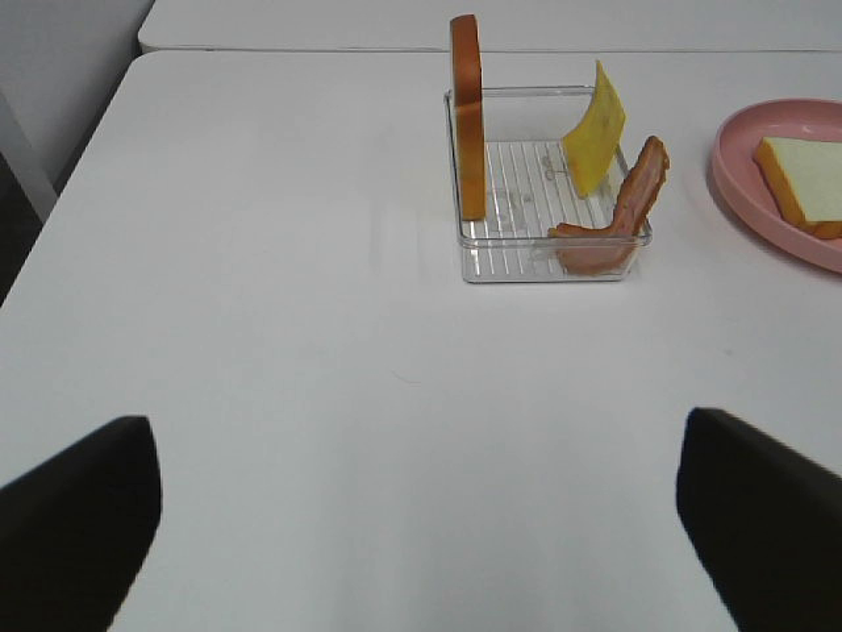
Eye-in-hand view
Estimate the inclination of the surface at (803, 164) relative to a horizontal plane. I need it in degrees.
Around 1°.
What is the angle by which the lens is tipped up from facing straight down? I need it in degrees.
Around 39°.
